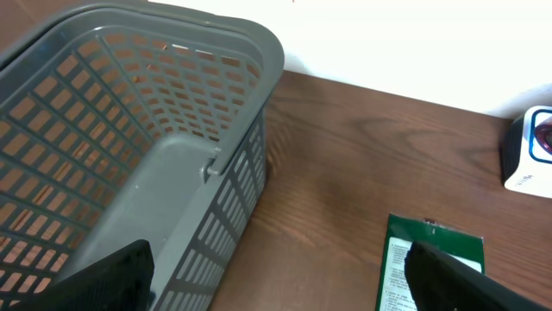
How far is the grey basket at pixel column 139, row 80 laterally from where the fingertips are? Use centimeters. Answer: Left 21.9 cm
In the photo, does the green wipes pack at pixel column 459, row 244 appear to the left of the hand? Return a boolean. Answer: False
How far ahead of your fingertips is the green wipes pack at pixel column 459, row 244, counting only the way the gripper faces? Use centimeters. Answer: Approx. 25.1 cm
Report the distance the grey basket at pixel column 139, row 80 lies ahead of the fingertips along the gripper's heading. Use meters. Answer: Approx. 0.376 m
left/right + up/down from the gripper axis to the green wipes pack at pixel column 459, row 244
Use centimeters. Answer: Right 27.8 cm, down 23.7 cm
